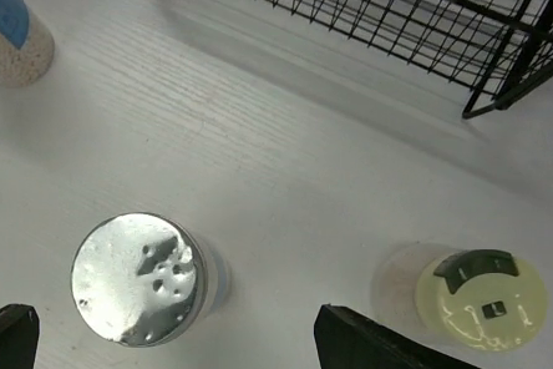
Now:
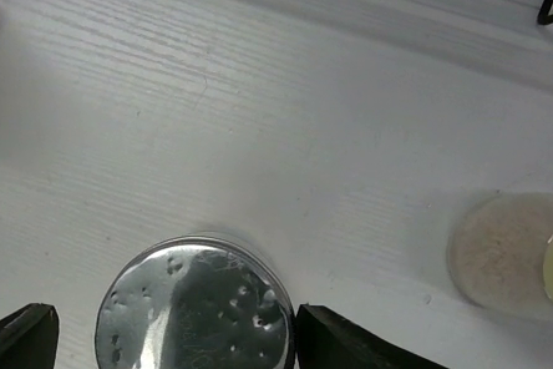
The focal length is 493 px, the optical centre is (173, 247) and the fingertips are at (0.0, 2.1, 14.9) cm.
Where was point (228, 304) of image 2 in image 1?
[162, 258]
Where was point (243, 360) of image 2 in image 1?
[163, 295]
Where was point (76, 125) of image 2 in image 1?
[98, 142]
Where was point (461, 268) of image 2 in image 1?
[378, 296]
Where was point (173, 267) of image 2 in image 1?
[130, 226]
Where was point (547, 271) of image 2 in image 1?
[419, 296]
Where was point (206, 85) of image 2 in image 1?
[202, 126]
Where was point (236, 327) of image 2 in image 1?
[162, 272]
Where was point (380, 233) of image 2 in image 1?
[320, 261]
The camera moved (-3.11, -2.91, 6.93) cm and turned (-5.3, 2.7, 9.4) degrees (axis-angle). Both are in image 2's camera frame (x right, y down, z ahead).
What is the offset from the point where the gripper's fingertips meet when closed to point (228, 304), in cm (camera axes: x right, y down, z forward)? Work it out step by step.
Same point in image 1: (162, 258)
Lens distortion: small
With the camera's turn undone = (162, 258) rotated by (5.3, -2.7, -9.4) degrees = (137, 216)
Shift in x = 137 − 228 = -91 px
Pixels from centre = 137 − 173 = -36 px
Depth = (focal length × move right − pixels from centre × move ahead) ÷ shift = (493 × (-3.11) − (-36) × 6.93) ÷ (-91) = (-1533.23 − (-249.48)) ÷ (-91) = -1283.75 ÷ (-91) = 14.1 cm
Right of the camera = (x − centre x) × depth ÷ focal length = (228 − 173) × 14.1 ÷ 493 = 1.6 cm
Down from the camera = (y − centre y) × depth ÷ focal length = (304 − 247) × 14.1 ÷ 493 = 1.6 cm
From the fingertips = (right, down, depth) − fingertips = (1.6, 1.6, 14.1) − (0.0, 2.1, 14.9) = (1.6, -0.5, -0.8) cm
Would closing now pinch that exact spot? yes
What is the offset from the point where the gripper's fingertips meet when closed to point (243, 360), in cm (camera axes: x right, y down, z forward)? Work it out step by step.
Same point in image 1: (163, 295)
Lens distortion: small
With the camera's turn undone = (163, 295) rotated by (5.3, -2.7, -9.4) degrees = (144, 252)
Shift in y = 252 − 360 = -108 px
Pixels from centre = 252 − 247 = 5 px
Depth = (focal length × move down − pixels from centre × move ahead) ÷ shift = (493 × (-2.91) − 5 × 6.93) ÷ (-108) = (-1434.63 − 34.65) ÷ (-108) = -1469.28 ÷ (-108) = 13.6 cm
Right of the camera = (x − centre x) × depth ÷ focal length = (243 − 173) × 13.6 ÷ 493 = 1.9 cm
Down from the camera = (y − centre y) × depth ÷ focal length = (360 − 247) × 13.6 ÷ 493 = 3.1 cm
From the fingertips = (right, down, depth) − fingertips = (1.9, 3.1, 13.6) − (0.0, 2.1, 14.9) = (1.9, 1.0, -1.3) cm
Would closing now pinch that exact spot? yes
